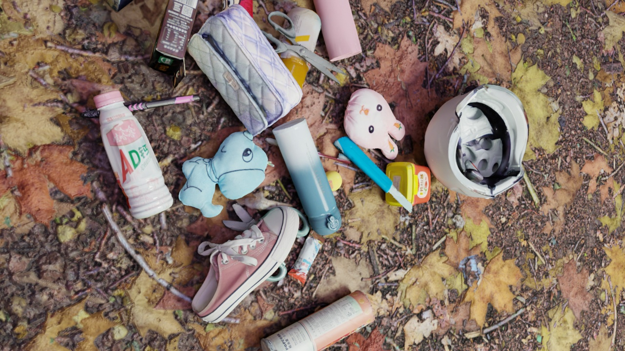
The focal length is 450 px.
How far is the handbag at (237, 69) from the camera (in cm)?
73.6
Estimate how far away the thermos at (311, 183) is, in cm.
82.5
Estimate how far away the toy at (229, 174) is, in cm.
77.8
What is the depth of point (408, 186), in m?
0.894
